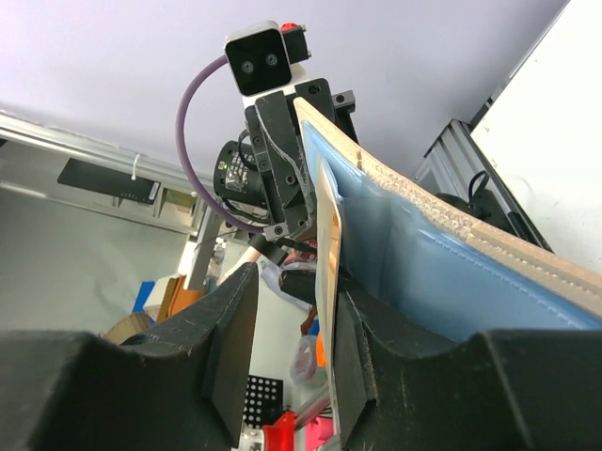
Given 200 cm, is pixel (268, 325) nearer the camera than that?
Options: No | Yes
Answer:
No
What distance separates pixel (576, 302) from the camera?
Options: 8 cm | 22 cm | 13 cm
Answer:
8 cm
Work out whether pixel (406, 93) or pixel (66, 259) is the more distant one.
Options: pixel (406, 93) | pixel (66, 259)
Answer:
pixel (66, 259)
